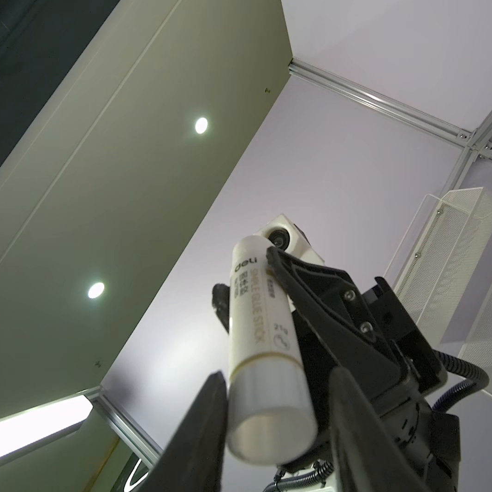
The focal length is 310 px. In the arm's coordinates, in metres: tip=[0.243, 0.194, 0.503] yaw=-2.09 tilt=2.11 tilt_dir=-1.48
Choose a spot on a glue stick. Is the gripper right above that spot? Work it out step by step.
Glue stick: pixel (259, 323)
Spot straight below the gripper: (277, 387)
Gap right in the picture ≈ 0.011 m, after correcting for the viewing angle (in raw pixels, the point is left of the landing spot)
Gap up in the picture ≈ 0.001 m
Picture right, in the arm's axes = (cos(yaw), sin(yaw)) = (cos(-2.09), sin(-2.09)) = (-0.496, -0.868)
Picture up, in the arm's axes = (-sin(yaw), cos(yaw)) = (0.868, -0.496)
Move = gap right × picture right + gap up × picture up = 0.011 × (-0.496, -0.868) + 0.001 × (0.868, -0.496) = (-0.005, -0.010) m
Target = tip + move = (0.243, 0.194) + (-0.005, -0.010) = (0.238, 0.184) m
Length of the move = √((-0.005)² + (-0.010)²) = 0.011 m
Lined up (within 0.02 m)? 0.011 < 0.02, so yes
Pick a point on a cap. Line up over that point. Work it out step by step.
Cap: pixel (269, 418)
Spot straight below the gripper: (277, 387)
Gap right in the picture ≈ -0.008 m
Gap up in the picture ≈ -0.010 m
Picture right, in the arm's axes = (cos(yaw), sin(yaw)) = (cos(-2.09), sin(-2.09)) = (-0.496, -0.868)
Picture up, in the arm's axes = (-sin(yaw), cos(yaw)) = (0.868, -0.496)
Move = gap right × picture right + gap up × picture up = -0.008 × (-0.496, -0.868) + (-0.010) × (0.868, -0.496) = (-0.005, 0.012) m
Target = tip + move = (0.243, 0.194) + (-0.005, 0.012) = (0.238, 0.206) m
Length of the move = √((-0.005)² + 0.012²) = 0.013 m
Already lined up (within 0.02 m)? 0.013 < 0.02, so yes
